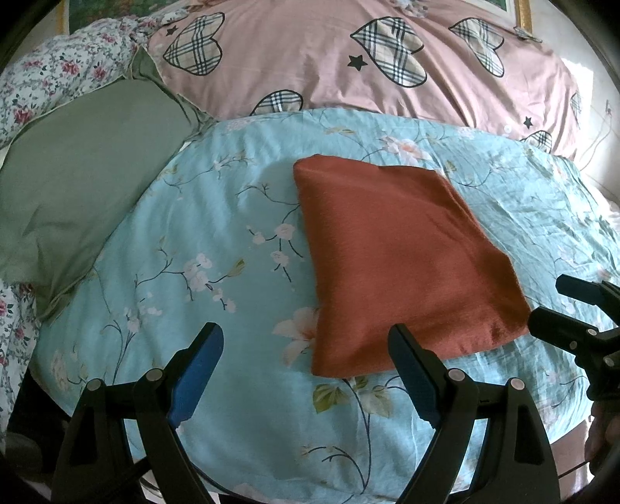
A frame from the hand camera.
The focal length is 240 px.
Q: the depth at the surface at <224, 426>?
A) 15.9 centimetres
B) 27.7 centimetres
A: A
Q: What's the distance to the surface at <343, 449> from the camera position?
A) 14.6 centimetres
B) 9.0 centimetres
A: A
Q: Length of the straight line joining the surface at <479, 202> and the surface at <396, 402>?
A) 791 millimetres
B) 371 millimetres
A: B
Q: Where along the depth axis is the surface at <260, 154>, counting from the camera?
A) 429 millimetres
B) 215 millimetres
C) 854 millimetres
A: A
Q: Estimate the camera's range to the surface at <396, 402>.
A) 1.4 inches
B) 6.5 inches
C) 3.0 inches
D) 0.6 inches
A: B
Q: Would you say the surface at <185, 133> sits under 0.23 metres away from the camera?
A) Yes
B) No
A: B
